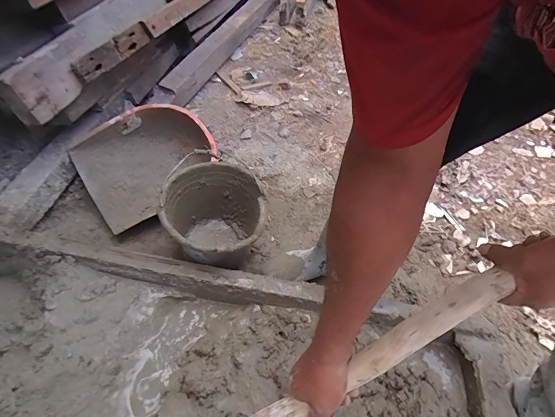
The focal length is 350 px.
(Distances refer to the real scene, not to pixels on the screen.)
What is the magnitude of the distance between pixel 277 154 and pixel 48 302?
909 millimetres

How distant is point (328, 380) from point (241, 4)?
6.806 ft

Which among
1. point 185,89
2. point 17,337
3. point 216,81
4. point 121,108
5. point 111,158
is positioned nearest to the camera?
point 17,337

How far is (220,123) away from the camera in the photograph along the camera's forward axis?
1467 mm

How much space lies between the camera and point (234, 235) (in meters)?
1.08

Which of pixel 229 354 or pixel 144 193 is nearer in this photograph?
pixel 229 354

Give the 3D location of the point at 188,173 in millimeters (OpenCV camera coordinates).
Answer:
(-250, -97, 971)

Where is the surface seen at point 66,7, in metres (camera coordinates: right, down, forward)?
(-0.733, -0.698, 1.201)

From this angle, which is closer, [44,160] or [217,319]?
[217,319]

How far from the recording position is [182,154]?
1257mm

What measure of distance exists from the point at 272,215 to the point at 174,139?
18.00 inches

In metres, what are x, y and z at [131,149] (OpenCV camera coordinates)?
(-0.512, -0.205, 1.217)

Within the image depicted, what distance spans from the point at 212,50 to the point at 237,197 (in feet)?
3.07

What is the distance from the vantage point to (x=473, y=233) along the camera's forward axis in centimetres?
124.7

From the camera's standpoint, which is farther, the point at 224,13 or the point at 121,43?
the point at 224,13

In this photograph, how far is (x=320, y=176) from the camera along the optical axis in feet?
4.42

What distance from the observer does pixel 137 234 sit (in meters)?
1.03

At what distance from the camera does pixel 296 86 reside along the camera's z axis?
175.4 cm

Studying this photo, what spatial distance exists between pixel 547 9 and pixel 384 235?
0.21 m

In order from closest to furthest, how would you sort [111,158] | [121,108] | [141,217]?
1. [141,217]
2. [111,158]
3. [121,108]

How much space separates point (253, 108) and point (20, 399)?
4.198 feet

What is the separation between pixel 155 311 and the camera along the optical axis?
850 mm

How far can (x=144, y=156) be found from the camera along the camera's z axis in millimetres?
1221
